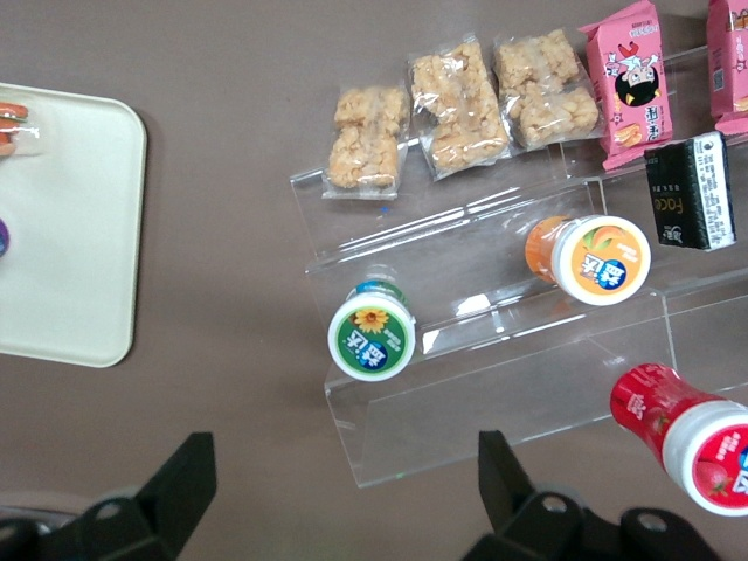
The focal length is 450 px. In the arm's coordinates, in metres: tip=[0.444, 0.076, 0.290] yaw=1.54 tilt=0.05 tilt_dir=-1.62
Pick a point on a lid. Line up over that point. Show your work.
Lid: pixel (372, 327)
Where the gripper would land: (375, 340)
Error right in the image: about -0.002 m
Error up in the image: about 0.008 m
Image right, in the arm's axes = (cos(yaw), sin(yaw)) = (cos(1.54), sin(1.54)) = (0.031, 1.000)
Image up, in the arm's axes = (-sin(yaw), cos(yaw)) = (-1.000, 0.031)
Move = error right * image right + error up * image up = -0.002 * (0.031, 1.000) + 0.008 * (-1.000, 0.031) = (-0.008, -0.002) m
New position = tip + move = (0.444, 0.076) + (-0.008, -0.002) = (0.436, 0.074) m
Length of the move = sqrt((-0.008)^2 + (-0.002)^2) = 0.008 m
Lined up before the move (within 0.02 m)? 0.008 < 0.02, so yes
